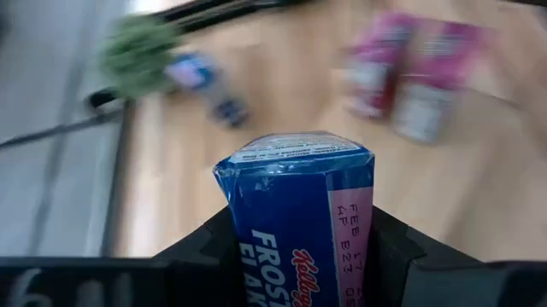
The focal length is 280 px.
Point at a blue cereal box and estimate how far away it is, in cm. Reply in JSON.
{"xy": [295, 179], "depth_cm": 6.3}
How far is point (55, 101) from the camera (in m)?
2.075
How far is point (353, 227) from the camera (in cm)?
6.7
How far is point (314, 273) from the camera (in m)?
0.068
